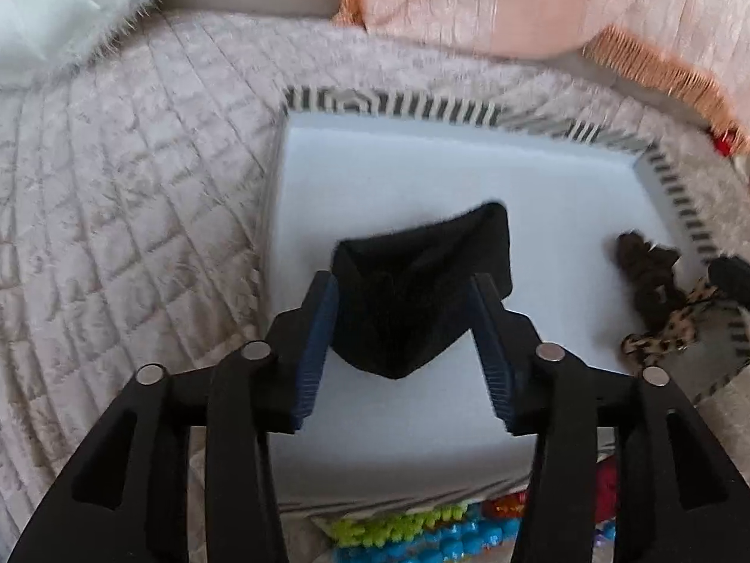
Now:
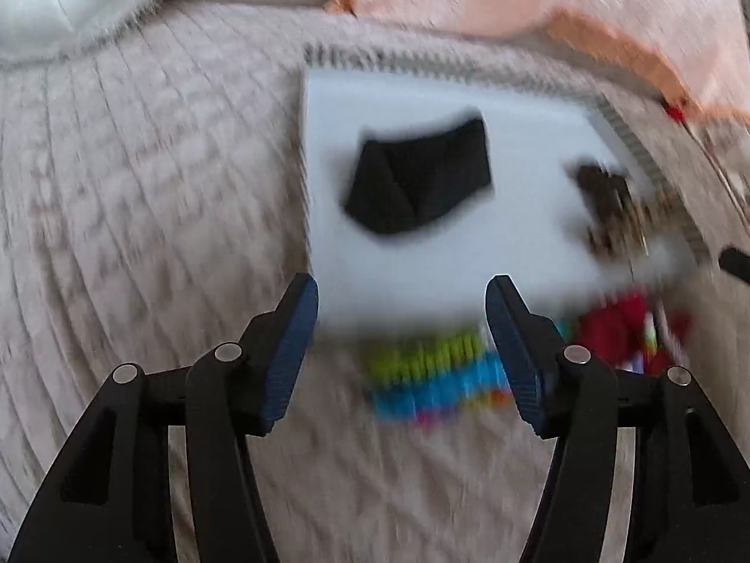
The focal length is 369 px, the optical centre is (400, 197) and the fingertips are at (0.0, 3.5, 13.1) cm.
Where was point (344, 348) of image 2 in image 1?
[306, 510]
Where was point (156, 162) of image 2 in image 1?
[112, 236]
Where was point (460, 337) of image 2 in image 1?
[439, 509]
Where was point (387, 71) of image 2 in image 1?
[390, 115]
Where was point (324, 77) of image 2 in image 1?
[311, 125]
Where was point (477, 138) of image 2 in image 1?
[494, 232]
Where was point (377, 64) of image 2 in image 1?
[377, 108]
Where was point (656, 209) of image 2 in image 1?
[702, 299]
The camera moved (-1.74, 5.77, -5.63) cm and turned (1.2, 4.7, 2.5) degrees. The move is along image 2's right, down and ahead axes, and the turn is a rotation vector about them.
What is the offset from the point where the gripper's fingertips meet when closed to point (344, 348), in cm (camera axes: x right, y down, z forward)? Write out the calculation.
Match in image 1: (306, 510)
Lens distortion: too large to triangulate
Depth ≈ 16.7 cm
Right of the camera ≈ -2.7 cm
Down from the camera ≈ 7.3 cm
From the fingertips = (right, down, depth) − fingertips = (-2.7, 7.3, 16.7) − (0.0, 3.5, 13.1) = (-2.7, 3.8, 3.6) cm
Between the fingers? no
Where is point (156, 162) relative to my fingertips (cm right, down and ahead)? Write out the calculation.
Match in image 1: (112, 236)
Lens distortion: too large to triangulate
Depth ≈ 21.0 cm
Right of the camera ≈ -16.5 cm
Down from the camera ≈ -2.4 cm
From the fingertips = (right, down, depth) − fingertips = (-16.5, -2.4, 21.0) − (0.0, 3.5, 13.1) = (-16.5, -5.9, 7.9) cm
Between the fingers? no
